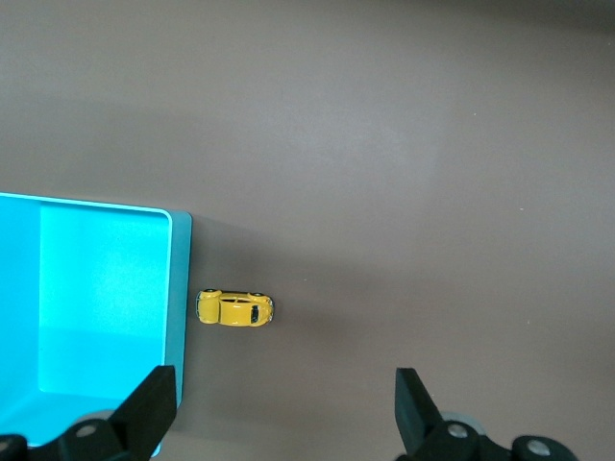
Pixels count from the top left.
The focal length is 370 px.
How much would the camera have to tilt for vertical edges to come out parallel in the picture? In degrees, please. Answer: 84°
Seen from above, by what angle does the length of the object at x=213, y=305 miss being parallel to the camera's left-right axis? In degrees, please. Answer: 2°
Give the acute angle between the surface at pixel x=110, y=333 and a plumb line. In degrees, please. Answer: 89°
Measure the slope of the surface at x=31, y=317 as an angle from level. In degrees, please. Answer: 87°
